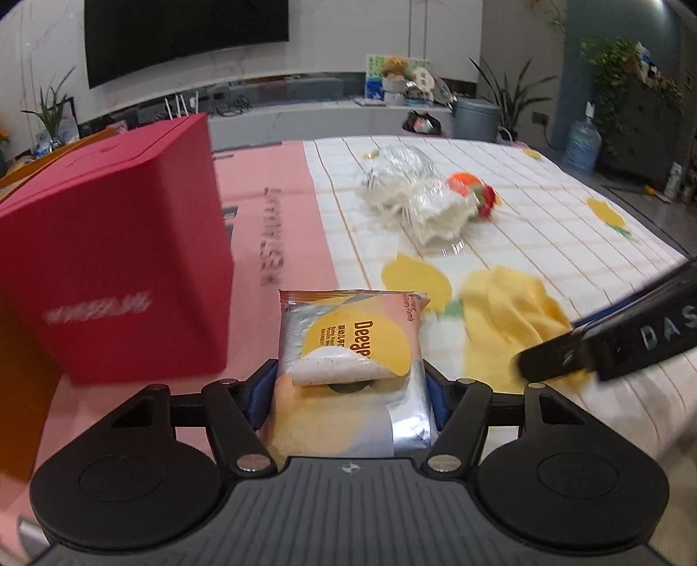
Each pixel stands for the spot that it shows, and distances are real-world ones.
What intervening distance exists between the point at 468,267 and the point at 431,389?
14.2cm

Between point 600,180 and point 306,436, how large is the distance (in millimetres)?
2661

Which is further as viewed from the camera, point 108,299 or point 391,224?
point 391,224

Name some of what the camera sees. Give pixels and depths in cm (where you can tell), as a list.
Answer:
- teddy bear [394, 65]: 145.8 cm
- pink printed sheet [270, 210]: 29.6 cm
- grey bin [474, 117]: 134.8 cm
- low counter [305, 109]: 142.2 cm
- orange-and-red knitted toy [476, 192]: 26.6 cm
- orange box [21, 392]

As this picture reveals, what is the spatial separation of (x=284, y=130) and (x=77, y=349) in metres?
1.565

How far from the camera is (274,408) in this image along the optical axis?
11.2 centimetres

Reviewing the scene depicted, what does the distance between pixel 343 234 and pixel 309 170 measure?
0.528 ft

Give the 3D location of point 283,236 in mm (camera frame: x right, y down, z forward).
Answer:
(-54, -44, 259)

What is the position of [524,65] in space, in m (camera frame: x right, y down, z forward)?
(1.152, -1.490, 1.534)

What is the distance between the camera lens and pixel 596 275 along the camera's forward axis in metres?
0.226

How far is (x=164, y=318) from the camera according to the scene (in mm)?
126

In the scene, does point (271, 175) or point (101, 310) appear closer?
point (101, 310)

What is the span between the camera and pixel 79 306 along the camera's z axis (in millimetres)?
108

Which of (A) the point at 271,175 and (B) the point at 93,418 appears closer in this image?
(B) the point at 93,418

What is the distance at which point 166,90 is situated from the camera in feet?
4.402

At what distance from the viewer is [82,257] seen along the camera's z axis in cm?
9.6

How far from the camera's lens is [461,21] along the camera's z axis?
4.418 feet

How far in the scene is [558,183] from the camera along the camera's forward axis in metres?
0.392
